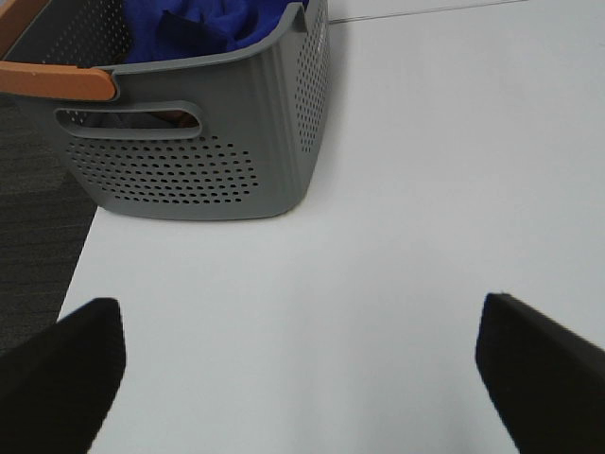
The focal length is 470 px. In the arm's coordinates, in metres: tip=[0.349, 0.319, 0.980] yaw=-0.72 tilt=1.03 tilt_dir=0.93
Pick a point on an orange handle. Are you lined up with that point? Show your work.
Orange handle: at (57, 81)
Going straight down, the gripper lands: below the image
Offset right in the image ~ -0.181 m
Offset up in the image ~ 0.226 m
Image right, in the arm's axes = (cos(yaw), sin(yaw)) = (cos(-0.72), sin(-0.72)) = (0.752, -0.659)
Image up, in the arm's axes = (-sin(yaw), cos(yaw)) = (0.659, 0.752)
Move = offset right * image right + offset up * image up = -0.181 * (0.752, -0.659) + 0.226 * (0.659, 0.752) = (0.013, 0.289) m
New position = tip + move = (0.349, 0.319) + (0.013, 0.289) = (0.362, 0.608) m
Distance to move = sqrt(0.013**2 + 0.289**2) = 0.289 m
Lined up (within 0.02 m)? 0.289 >= 0.02, so no
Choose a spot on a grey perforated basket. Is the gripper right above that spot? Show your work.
Grey perforated basket: at (189, 161)
Going straight down, the gripper lands: below the image
Offset right in the image ~ -0.113 m
Offset up in the image ~ 0.228 m
Image right, in the arm's axes = (cos(yaw), sin(yaw)) = (cos(-0.72), sin(-0.72)) = (0.752, -0.659)
Image up, in the arm's axes = (-sin(yaw), cos(yaw)) = (0.659, 0.752)
Move = offset right * image right + offset up * image up = -0.113 * (0.752, -0.659) + 0.228 * (0.659, 0.752) = (0.065, 0.246) m
New position = tip + move = (0.349, 0.319) + (0.065, 0.246) = (0.414, 0.565) m
Distance to move = sqrt(0.065**2 + 0.246**2) = 0.254 m
Lined up (within 0.02 m)? 0.254 >= 0.02, so no
